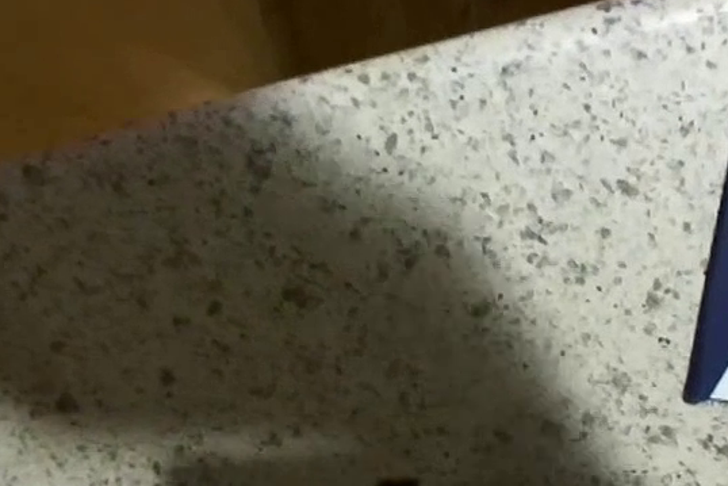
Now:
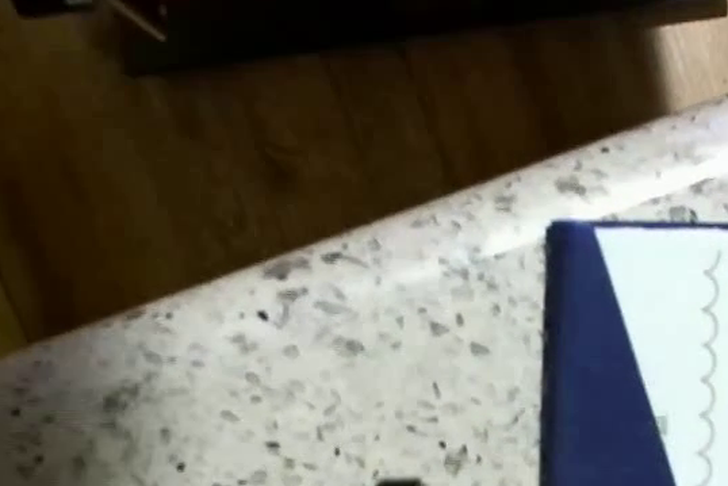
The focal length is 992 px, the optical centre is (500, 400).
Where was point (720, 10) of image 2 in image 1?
out of view
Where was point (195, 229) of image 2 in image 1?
[425, 20]
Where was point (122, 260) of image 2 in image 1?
[360, 41]
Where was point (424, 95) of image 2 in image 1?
out of view
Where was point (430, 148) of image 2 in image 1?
out of view
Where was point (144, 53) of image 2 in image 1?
out of view
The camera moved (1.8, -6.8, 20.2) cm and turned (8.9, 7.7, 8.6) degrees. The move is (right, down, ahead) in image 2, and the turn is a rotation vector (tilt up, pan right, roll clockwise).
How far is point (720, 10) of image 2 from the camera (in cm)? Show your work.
In image 1: out of view, so can't triangulate
Depth ≈ 117.3 cm
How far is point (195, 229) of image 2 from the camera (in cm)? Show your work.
In image 1: (425, 20)
Lens distortion: small
Without the rotation = (425, 20) rotated by (-8.9, -7.7, -8.6) degrees = (252, 206)
Shift in x = 252 - 195 = 57 px
Pixels from centre = 252 - 500 = -248 px
Depth = (focal length · move right - pixels from centre · move ahead) / shift = (992 · 1.8 - (-248) · 20.2) / 57 = (1785.6 - (-5009.6)) / 57 = 6795.2 / 57 = 119.2 cm
